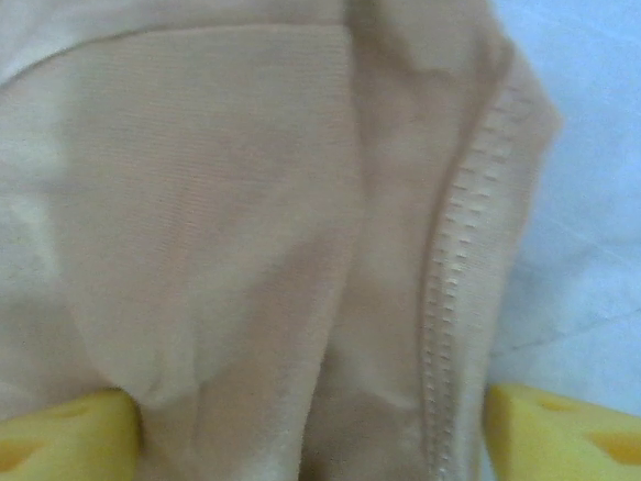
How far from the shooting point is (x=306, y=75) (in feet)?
0.252

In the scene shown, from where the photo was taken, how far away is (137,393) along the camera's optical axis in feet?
0.279

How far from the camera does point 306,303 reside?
3.13 inches

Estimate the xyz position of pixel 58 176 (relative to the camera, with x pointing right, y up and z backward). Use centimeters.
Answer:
(-5.1, 1.3, -8.2)

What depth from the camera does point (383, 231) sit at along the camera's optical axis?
8.3 cm

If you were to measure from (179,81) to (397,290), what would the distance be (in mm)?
57

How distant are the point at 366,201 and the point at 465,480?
6.4 cm

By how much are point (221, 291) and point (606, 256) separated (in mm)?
73

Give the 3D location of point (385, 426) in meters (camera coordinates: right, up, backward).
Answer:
(0.014, -0.039, -0.091)

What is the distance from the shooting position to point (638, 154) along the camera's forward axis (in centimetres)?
7.9

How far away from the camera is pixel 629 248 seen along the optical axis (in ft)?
0.273

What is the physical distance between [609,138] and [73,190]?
10.0 centimetres

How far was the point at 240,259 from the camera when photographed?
0.259 feet

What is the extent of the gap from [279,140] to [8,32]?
53 mm

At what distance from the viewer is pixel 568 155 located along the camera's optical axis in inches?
3.12

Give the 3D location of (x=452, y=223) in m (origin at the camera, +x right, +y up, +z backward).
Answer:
(0.025, 0.003, -0.083)

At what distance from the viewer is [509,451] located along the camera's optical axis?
84 millimetres

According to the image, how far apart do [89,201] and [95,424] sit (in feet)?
0.137
